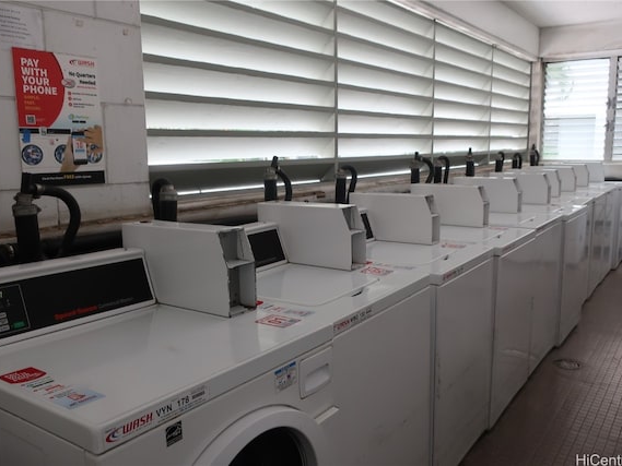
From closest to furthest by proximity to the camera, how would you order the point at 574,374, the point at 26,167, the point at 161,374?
1. the point at 161,374
2. the point at 26,167
3. the point at 574,374

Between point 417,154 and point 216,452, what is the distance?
9.12ft

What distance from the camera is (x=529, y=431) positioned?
2.67 meters

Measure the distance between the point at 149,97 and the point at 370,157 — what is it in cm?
171

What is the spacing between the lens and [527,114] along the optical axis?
672 centimetres

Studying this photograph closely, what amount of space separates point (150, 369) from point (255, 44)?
6.07ft

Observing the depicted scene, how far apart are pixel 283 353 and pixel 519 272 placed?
6.23ft

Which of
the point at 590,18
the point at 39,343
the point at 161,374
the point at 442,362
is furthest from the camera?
the point at 590,18

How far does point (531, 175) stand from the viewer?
13.9 feet

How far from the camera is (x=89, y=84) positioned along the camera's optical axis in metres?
1.86

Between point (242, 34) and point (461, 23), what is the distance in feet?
8.62

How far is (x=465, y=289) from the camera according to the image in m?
2.21

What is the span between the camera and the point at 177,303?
1.65 m

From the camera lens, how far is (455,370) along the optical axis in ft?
7.24

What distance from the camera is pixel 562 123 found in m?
6.92

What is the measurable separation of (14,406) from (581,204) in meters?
4.14

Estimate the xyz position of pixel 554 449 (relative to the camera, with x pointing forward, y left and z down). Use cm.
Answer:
(250, -115, 102)

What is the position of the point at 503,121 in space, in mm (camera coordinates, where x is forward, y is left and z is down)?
(5871, -2123, -1230)

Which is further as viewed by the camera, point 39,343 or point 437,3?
point 437,3

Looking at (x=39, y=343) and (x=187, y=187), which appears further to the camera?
(x=187, y=187)

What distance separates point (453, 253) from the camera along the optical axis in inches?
94.0

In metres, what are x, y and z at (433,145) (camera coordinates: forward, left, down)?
(4.33, -1.00, -0.71)

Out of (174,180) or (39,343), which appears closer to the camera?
(39,343)
